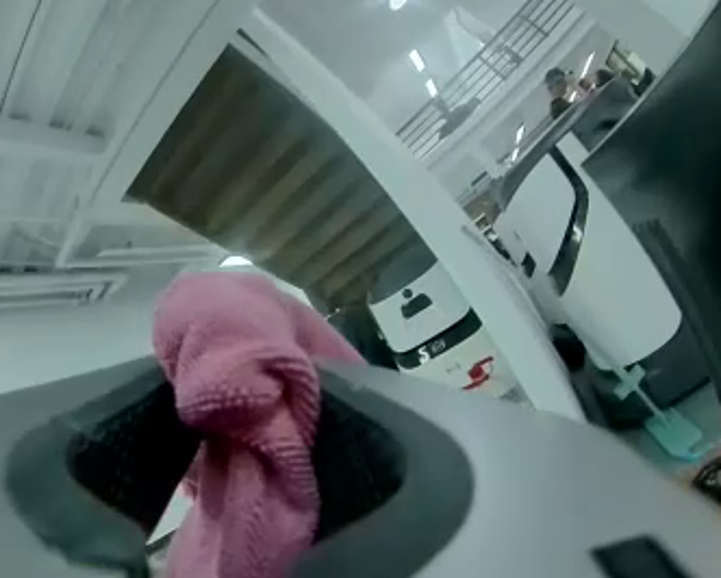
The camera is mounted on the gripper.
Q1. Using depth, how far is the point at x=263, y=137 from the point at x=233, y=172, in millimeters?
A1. 344 millimeters

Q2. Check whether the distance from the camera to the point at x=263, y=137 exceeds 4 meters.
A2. No

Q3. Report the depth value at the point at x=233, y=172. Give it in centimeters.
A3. 207.0 centimeters

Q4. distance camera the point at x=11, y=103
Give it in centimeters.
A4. 84.5 centimeters

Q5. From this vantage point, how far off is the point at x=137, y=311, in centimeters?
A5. 291.1 centimeters

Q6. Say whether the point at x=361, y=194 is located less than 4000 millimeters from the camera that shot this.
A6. Yes

